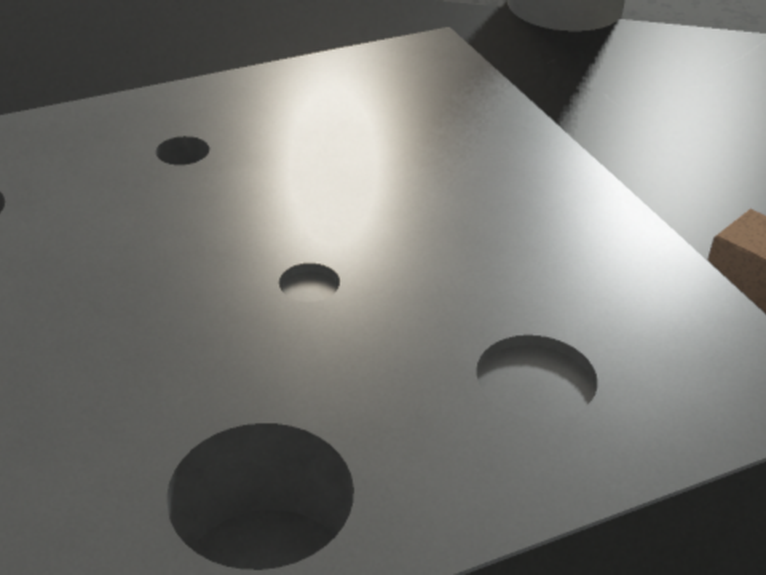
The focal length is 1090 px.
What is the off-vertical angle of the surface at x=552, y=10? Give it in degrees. 0°
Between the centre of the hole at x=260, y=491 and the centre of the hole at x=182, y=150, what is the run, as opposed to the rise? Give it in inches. 5.1 inches
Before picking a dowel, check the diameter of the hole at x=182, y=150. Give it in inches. 0.6 inches
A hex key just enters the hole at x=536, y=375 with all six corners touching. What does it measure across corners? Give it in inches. 1.1 inches
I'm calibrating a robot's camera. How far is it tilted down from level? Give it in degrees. 40°
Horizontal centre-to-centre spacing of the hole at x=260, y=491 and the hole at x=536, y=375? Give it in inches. 2.7 inches
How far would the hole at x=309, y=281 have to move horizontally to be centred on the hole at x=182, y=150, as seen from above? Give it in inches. 2.8 inches
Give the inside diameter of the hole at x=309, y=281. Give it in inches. 0.6 inches
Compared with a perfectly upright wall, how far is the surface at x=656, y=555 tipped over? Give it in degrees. 0°
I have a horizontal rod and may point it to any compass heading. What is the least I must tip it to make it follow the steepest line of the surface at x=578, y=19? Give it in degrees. 90°
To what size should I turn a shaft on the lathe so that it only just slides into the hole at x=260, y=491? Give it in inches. 1.5 inches
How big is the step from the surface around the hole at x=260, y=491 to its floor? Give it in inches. 1.1 inches
